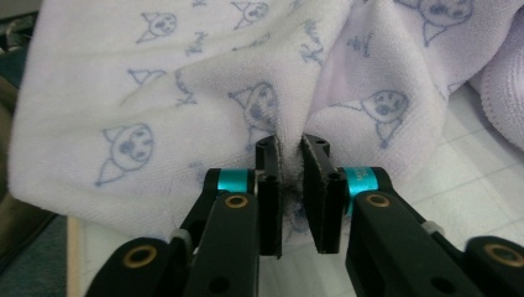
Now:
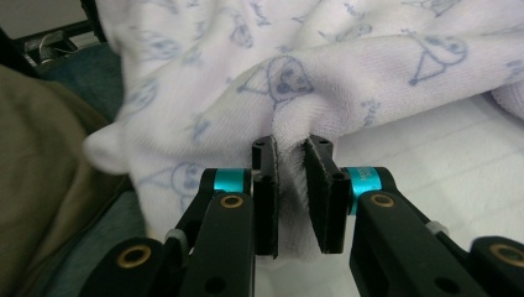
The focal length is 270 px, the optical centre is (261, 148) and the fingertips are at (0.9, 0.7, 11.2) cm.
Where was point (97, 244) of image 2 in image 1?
[31, 263]
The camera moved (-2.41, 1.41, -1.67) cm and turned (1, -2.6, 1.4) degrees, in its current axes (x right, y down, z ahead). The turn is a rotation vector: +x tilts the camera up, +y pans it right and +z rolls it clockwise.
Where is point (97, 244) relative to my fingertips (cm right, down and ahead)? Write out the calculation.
In image 1: (31, 263)
Lens distortion: small
With the camera's turn undone = (31, 263) rotated by (-1, 2.6, -1.4) degrees = (53, 270)
Parallax in x = 53 - 97 = -44 px
Pixels from centre = 53 - 261 = -208 px
Depth = (focal length * move right - pixels from centre * move ahead) / parallax = (270 * (-2.41) - (-208) * (-1.67)) / (-44) = (-650.7 - 347.36) / (-44) = -998.06 / (-44) = 22.7 cm
Right of the camera ~ -14.0 cm
Down from the camera ~ 8.2 cm
Offset = (right, down, depth) - fingertips = (-14.0, 8.2, 22.7) - (0.9, 0.7, 11.2) = (-14.9, 7.5, 11.5) cm
Would the fingertips close on that exact spot? no
